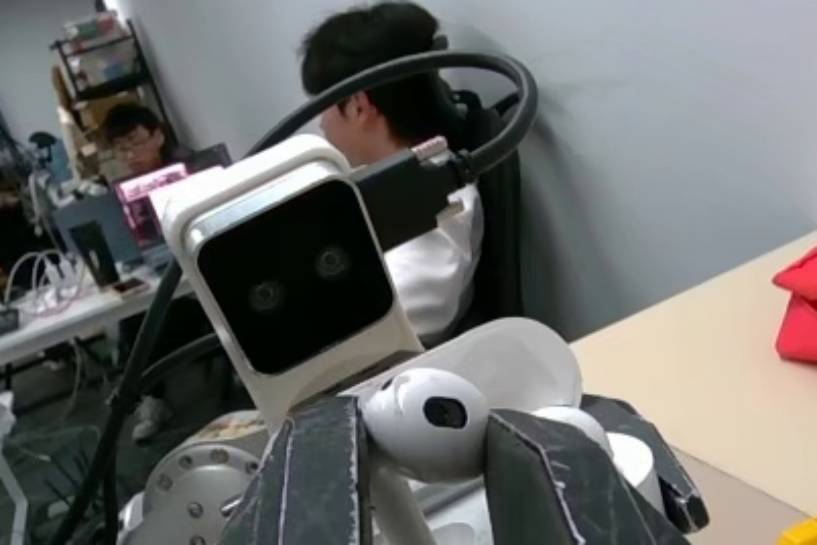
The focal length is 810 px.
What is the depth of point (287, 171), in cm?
18.5
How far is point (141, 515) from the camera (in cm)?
26.4
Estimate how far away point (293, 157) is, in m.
0.185
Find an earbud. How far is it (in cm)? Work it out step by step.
Pixel: (427, 417)
Opposite edges: (418, 479), (430, 368)
Span in pixels = sqrt((430 - 418)**2 + (479 - 368)**2) = 112 px
Physical span ~ 1.4 cm
Depth = focal length * physical span / span in pixels = 810 * 1.4 / 112 = 10.1 cm
